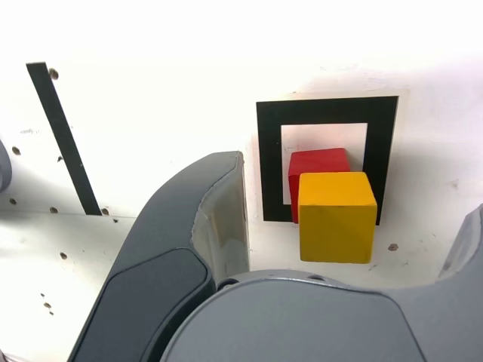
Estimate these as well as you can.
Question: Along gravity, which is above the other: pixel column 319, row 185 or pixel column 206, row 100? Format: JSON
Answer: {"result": "pixel column 319, row 185"}

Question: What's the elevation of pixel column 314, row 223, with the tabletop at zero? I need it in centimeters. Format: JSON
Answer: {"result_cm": 7.8}

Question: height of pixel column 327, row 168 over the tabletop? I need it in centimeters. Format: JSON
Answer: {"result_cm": 3.3}

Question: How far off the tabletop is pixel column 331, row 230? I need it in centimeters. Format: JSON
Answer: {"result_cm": 7.8}

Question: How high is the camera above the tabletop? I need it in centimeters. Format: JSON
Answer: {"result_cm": 22.0}

